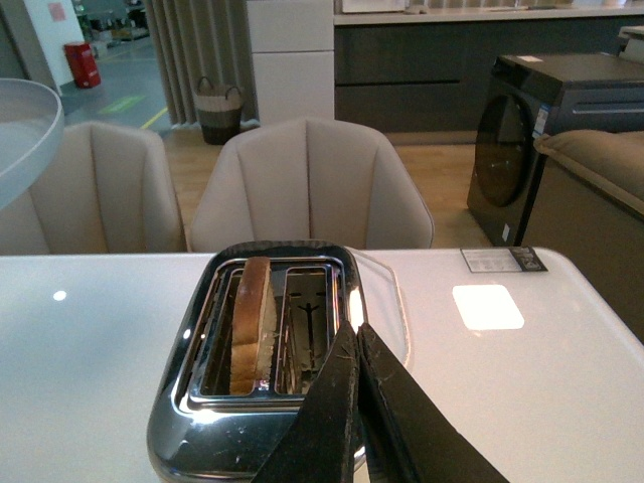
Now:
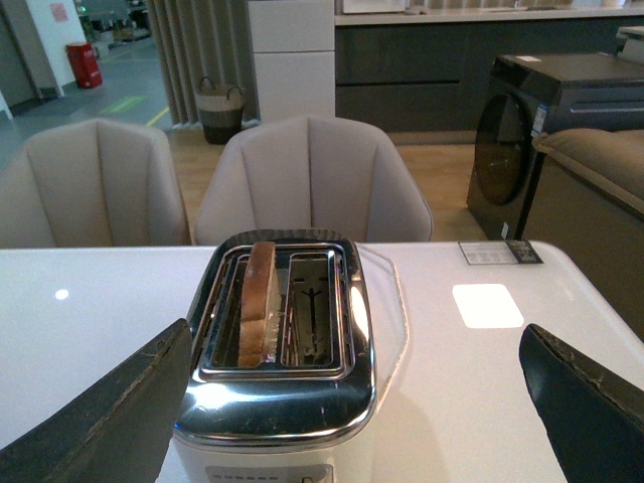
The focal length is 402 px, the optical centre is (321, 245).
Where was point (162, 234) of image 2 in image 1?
[157, 240]
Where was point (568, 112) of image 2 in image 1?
[569, 113]
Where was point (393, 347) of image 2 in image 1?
hidden
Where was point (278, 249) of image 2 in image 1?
[273, 262]
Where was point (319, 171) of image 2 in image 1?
[318, 175]
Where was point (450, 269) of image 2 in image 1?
[452, 277]
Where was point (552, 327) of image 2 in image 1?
[558, 339]
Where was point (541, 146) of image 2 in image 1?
[543, 147]
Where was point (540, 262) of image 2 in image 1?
[545, 270]
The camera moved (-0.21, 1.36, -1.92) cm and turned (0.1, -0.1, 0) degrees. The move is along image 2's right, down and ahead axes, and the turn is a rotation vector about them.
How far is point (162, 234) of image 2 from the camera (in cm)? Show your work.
Same point in image 1: (157, 240)
Lens distortion: small
Corrected for the turn = (157, 240) rotated by (-0.1, 0.1, 0) degrees = (158, 241)
Parallax in y = 241 - 234 = 7 px, too small to triangulate
Depth: about 88.9 cm
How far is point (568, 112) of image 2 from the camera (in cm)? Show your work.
Same point in image 1: (569, 113)
Lens distortion: small
Corrected for the turn = (569, 113) rotated by (-0.1, 0.1, 0) degrees = (570, 114)
Parallax in x = 570 - 568 = 2 px, too small to triangulate
Depth: about 155.0 cm
